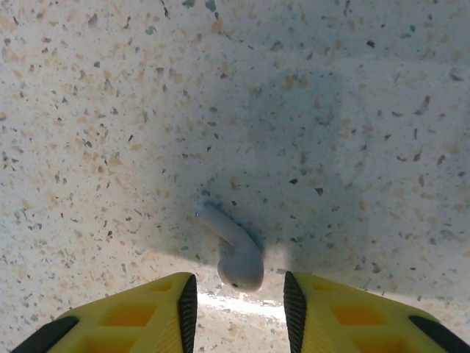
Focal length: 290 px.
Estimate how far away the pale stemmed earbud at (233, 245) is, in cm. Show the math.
Physical span ≈ 2.9 cm
Edges: (220, 211), (250, 290)
Span in pixels = √((250 − 220)² + (290 − 211)²) = 85 px
Depth = focal length × physical span ÷ span in pixels = 290 × 2.9 ÷ 85 = 9.9 cm
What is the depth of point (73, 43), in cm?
9.4
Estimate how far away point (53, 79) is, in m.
0.10
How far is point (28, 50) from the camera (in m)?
0.10
